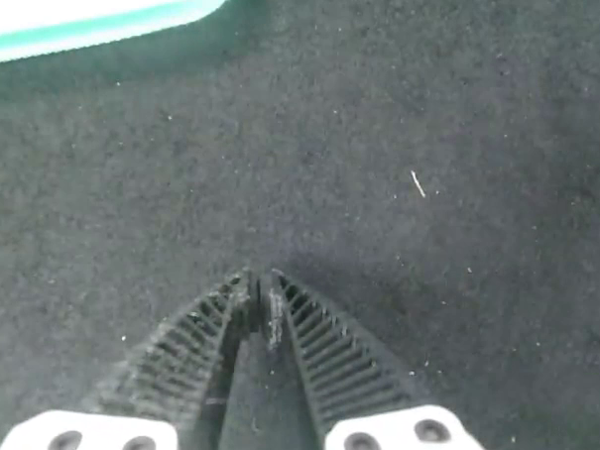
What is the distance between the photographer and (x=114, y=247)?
0.144m

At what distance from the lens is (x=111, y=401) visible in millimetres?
81

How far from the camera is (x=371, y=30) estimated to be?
0.152 m

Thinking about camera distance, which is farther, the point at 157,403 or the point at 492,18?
the point at 492,18

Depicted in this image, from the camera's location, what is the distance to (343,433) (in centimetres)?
7.4

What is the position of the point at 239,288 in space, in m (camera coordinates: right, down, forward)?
(-0.016, 0.017, 0.121)

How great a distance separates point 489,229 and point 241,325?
8.9 centimetres

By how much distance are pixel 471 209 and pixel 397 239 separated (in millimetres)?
27

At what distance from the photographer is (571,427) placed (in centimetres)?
14.7

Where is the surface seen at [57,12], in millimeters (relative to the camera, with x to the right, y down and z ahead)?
(-79, -69, 147)

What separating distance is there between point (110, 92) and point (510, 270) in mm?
144

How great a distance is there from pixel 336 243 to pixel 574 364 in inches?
3.52

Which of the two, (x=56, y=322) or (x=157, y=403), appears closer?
(x=157, y=403)

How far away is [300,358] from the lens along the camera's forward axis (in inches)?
3.77

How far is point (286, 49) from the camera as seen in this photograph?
151 millimetres

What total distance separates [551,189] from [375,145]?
0.062m

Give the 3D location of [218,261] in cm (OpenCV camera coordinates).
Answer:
(-2.6, 1.2, 14.6)

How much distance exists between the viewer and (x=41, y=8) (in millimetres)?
147

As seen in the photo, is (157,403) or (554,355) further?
(554,355)

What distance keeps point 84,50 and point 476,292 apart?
15.1 centimetres

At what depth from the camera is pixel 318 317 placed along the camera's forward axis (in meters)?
0.110
